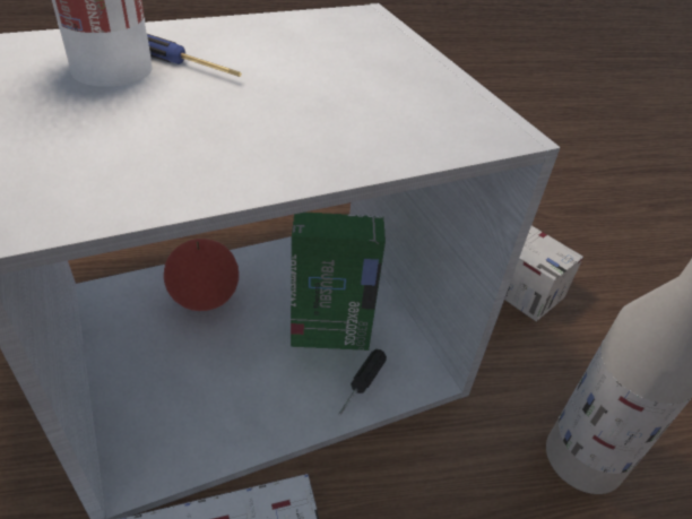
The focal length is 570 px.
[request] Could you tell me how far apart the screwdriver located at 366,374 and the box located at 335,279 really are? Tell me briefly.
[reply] My estimate is 10.8 cm.
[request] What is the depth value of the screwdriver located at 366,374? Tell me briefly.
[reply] It's roughly 59.1 cm from the lens.
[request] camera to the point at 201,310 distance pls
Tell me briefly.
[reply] The camera is 63.9 cm from the point at 201,310.
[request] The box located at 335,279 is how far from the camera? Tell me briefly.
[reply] About 56.2 cm.
